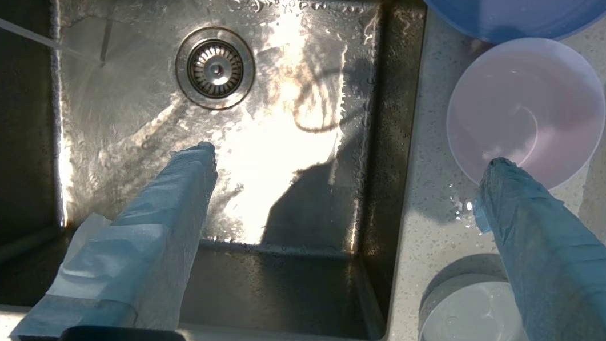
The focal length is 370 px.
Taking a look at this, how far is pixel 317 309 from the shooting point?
42.3 cm

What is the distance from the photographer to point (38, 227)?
0.55m

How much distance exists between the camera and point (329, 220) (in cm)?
55.9

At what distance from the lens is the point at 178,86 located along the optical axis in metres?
0.56

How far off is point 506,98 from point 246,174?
0.37m

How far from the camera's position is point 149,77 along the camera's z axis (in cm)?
56.3

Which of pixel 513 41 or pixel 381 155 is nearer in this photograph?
pixel 513 41

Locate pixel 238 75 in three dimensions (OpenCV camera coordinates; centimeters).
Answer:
(-9.5, -14.0, 55.4)

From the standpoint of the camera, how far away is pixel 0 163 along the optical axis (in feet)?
1.59

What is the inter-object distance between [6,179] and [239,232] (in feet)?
1.02

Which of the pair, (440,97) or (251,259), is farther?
(251,259)

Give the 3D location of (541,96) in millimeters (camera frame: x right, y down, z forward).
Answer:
(202, -63, 308)

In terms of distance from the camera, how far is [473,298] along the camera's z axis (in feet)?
1.10

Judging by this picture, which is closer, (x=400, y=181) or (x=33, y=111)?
(x=400, y=181)

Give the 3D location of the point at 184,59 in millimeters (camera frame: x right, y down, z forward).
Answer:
(-174, -163, 556)

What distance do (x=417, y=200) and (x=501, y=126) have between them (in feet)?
0.32

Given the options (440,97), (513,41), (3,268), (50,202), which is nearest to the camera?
(513,41)

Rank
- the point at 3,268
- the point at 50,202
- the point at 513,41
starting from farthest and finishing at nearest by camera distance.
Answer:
the point at 50,202 > the point at 3,268 > the point at 513,41

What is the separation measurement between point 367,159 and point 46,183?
476mm

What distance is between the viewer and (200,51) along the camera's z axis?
1.818ft

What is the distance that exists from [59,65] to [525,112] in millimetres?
609

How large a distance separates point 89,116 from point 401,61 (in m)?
0.46

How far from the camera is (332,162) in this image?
1.810ft
